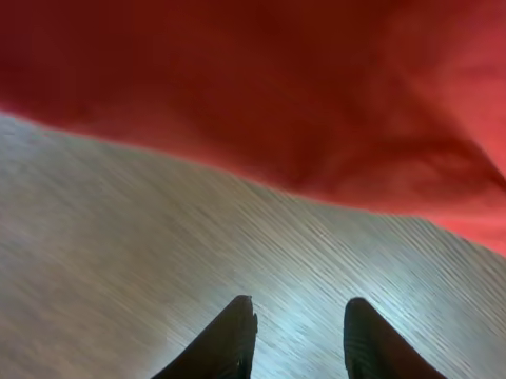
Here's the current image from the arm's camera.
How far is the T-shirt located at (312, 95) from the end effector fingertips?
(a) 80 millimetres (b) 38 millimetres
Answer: a
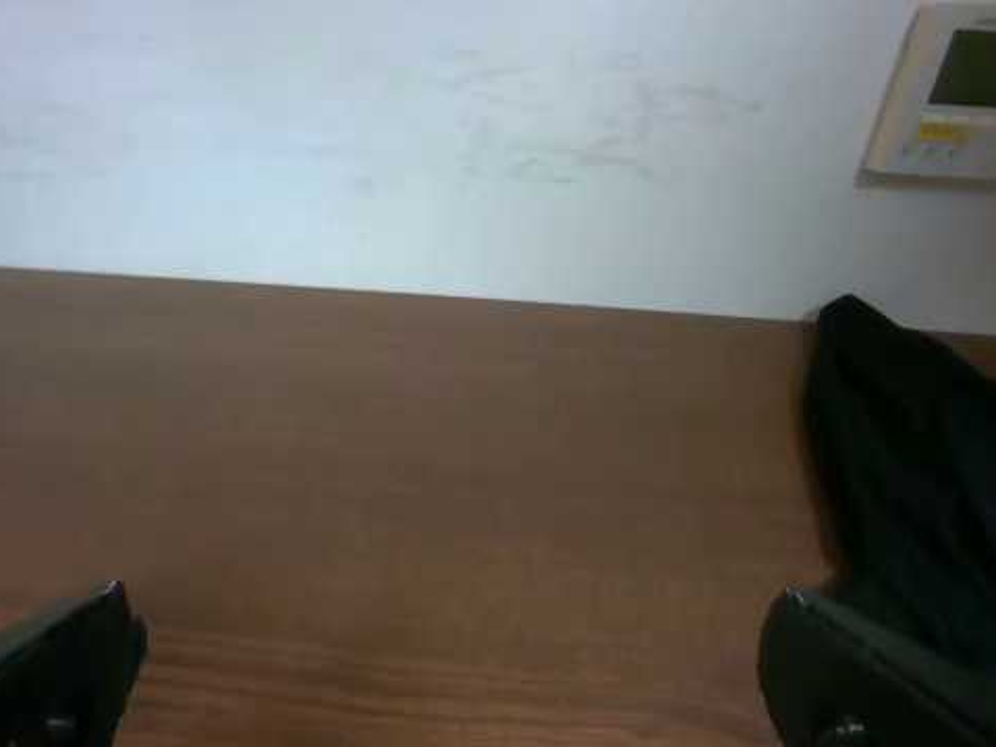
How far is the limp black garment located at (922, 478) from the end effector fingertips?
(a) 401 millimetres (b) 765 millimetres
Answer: a
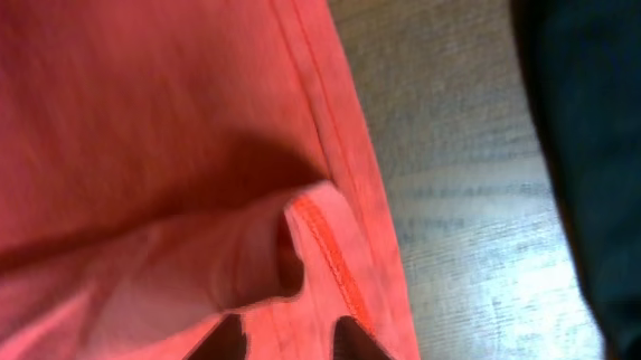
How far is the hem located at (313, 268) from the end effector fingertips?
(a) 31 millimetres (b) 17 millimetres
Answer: a
